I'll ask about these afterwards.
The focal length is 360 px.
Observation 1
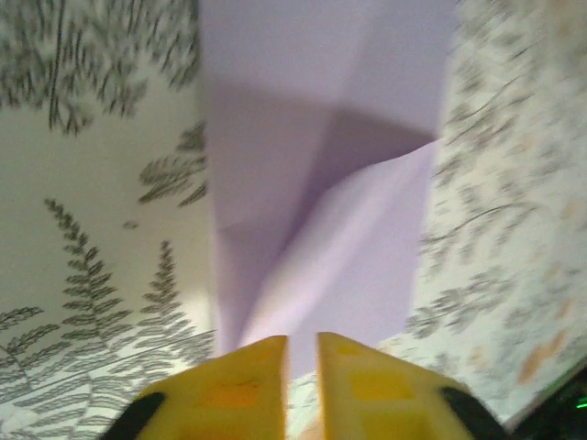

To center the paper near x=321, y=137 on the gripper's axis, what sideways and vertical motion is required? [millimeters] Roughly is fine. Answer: right 6 mm; up 46 mm
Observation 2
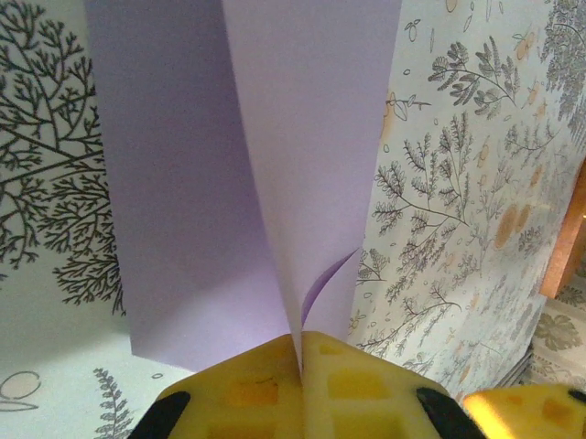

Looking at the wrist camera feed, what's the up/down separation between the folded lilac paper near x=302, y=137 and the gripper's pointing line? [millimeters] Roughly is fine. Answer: up 50 mm
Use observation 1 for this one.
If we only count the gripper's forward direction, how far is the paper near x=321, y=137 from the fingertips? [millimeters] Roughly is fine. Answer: 46 mm
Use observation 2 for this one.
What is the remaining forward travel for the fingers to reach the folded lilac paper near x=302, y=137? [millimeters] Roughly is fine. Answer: 27 mm
